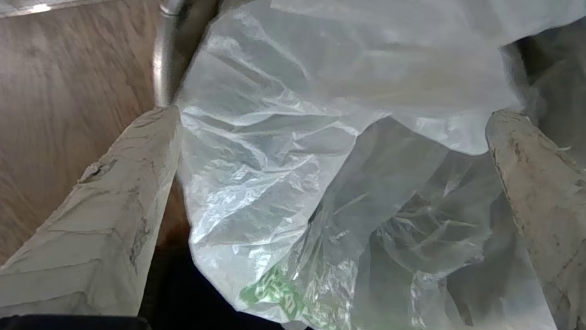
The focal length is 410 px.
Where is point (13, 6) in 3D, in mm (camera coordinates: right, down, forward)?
(-312, -177, 454)

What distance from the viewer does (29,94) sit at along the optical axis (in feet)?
1.655

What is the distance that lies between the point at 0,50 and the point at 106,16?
0.147 metres

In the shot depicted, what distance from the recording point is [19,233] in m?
0.618

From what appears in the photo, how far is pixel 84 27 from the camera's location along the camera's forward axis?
0.455 meters

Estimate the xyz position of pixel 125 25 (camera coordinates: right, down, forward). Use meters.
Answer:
(-0.184, -0.153, 0.448)

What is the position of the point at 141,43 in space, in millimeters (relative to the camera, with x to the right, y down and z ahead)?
(-169, -135, 455)

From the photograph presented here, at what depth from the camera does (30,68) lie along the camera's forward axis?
0.487m

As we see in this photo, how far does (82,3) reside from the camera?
441 millimetres

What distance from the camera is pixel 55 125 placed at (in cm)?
52.1

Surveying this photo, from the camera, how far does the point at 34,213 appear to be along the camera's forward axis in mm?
598

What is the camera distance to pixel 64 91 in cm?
49.6

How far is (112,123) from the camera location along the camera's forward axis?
510mm

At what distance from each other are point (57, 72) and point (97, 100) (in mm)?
55
